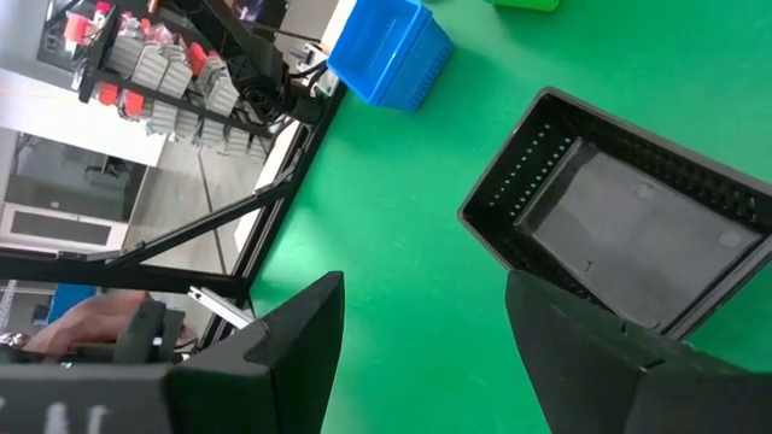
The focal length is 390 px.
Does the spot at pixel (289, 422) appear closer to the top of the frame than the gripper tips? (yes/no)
no
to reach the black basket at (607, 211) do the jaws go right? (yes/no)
yes
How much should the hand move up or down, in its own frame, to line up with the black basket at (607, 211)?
3.5 cm down
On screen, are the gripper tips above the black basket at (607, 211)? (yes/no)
no
